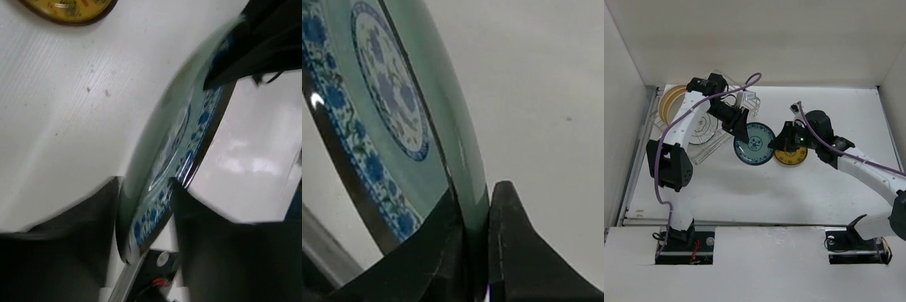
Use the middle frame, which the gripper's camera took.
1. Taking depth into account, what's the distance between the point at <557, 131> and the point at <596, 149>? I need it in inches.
1.2 in.
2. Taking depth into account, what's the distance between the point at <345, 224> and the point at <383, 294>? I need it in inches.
17.9 in.
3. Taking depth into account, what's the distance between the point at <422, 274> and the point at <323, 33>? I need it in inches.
5.7 in.
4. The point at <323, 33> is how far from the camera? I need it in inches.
8.2 in.
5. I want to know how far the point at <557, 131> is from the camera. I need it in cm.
35.1 cm.
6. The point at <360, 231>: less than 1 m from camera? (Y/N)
Y.
